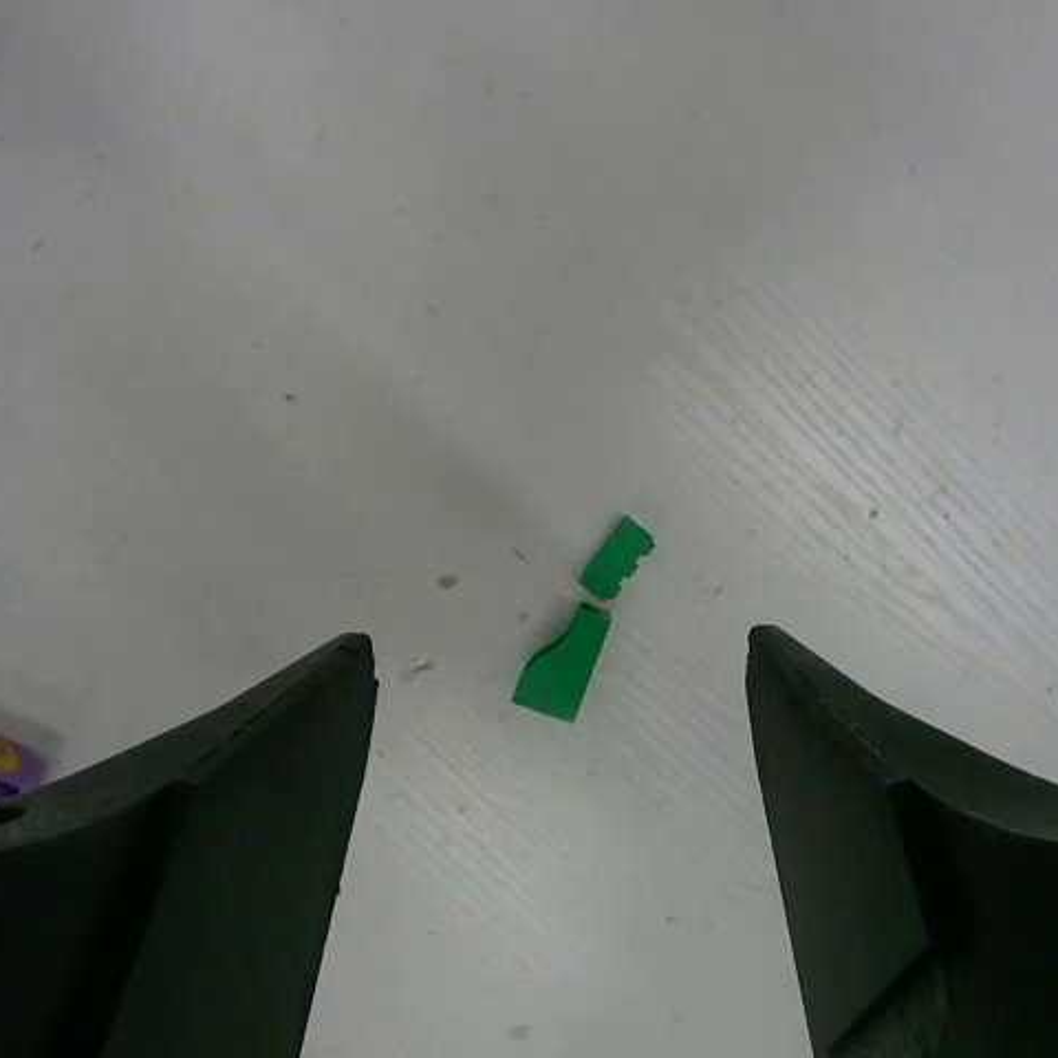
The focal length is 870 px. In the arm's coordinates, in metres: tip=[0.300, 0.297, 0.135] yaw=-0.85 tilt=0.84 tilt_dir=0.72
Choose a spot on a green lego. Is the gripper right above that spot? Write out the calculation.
Green lego: at (554, 682)
Going straight down, the gripper lands at: (574, 587)
Error right in the picture ~ -0.006 m
Error up in the picture ~ -0.024 m
Picture right, in the arm's axes = (cos(yaw), sin(yaw)) = (cos(-0.85), sin(-0.85)) = (0.660, -0.751)
Picture up, in the arm's axes = (-sin(yaw), cos(yaw)) = (0.751, 0.660)
Move = error right * picture right + error up * picture up = -0.006 * (0.660, -0.751) + (-0.024) * (0.751, 0.660) = (-0.022, -0.011) m
Goal = tip + move = (0.300, 0.297) + (-0.022, -0.011) = (0.278, 0.286) m
Distance to move = sqrt((-0.022)**2 + (-0.011)**2) = 0.025 m
Lined up (within 0.02 m)? 0.025 >= 0.02, so no
